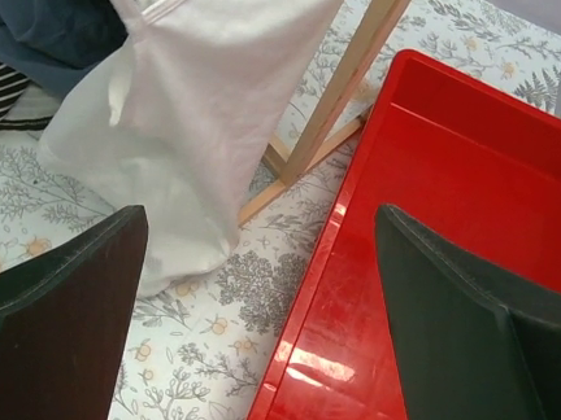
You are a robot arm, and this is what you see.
### How far forward must the end effector still travel before its fingertips draw even with the navy garment near [62, 18]? Tell me briefly.
Approx. 24.7 cm.

### Identify whether the navy garment near [62, 18] is left or right of the gripper in the image. Tell me briefly.
Left, no doubt.

